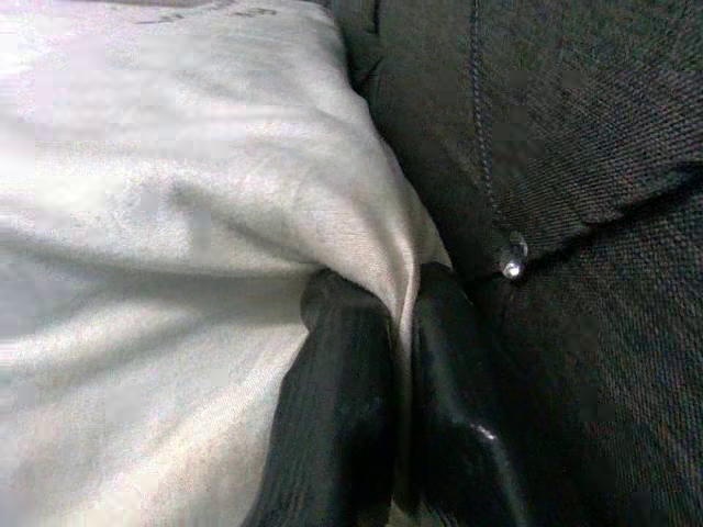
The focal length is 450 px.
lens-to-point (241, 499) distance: 0.088 metres
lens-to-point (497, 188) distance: 0.141 metres
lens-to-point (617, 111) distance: 0.093 metres
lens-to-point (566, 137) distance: 0.108 metres
